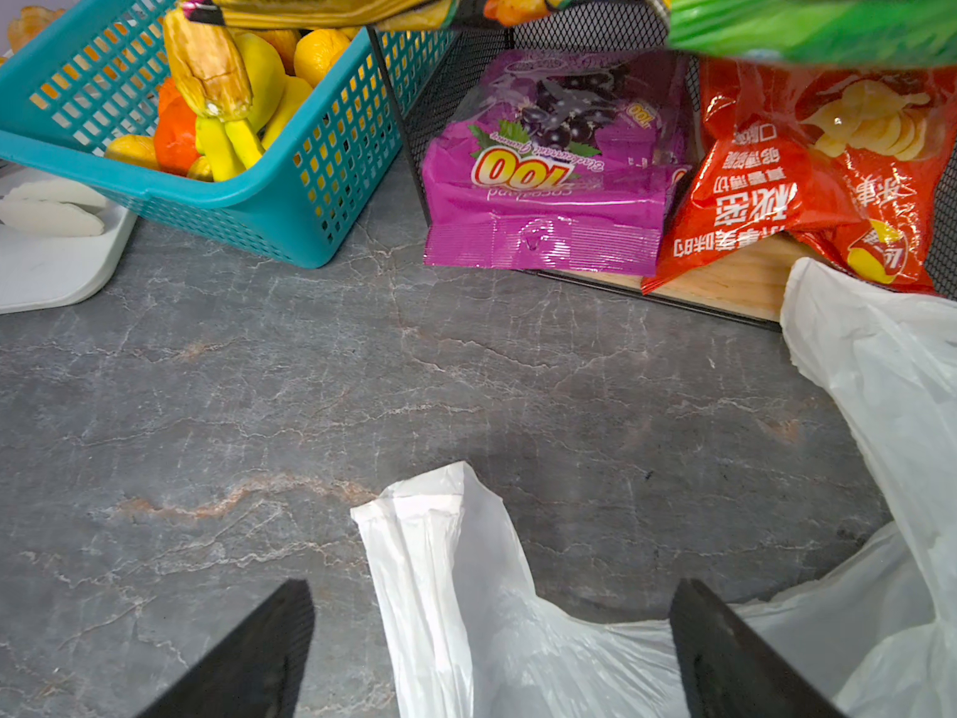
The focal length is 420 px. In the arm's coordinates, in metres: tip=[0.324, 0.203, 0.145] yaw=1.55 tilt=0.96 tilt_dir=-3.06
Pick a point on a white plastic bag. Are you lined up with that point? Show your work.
White plastic bag: pixel (954, 385)
Spot straight below the gripper: (522, 600)
Gap right in the image: about 0.189 m
Gap up in the image: about 0.074 m
Image right, in the arm's axes = (cos(yaw), sin(yaw)) = (cos(1.55), sin(1.55)) = (0.021, 1.000)
Image up, in the arm's axes = (-sin(yaw), cos(yaw)) = (-1.000, 0.021)
Move = gap right * image right + gap up * image up = 0.189 * (0.021, 1.000) + 0.074 * (-1.000, 0.021) = (-0.070, 0.191) m
Target = tip + move = (0.324, 0.203) + (-0.070, 0.191) = (0.254, 0.394) m
Length of the move = sqrt((-0.070)^2 + 0.191^2) = 0.203 m
Lined up (within 0.02 m)? 0.203 >= 0.02, so no
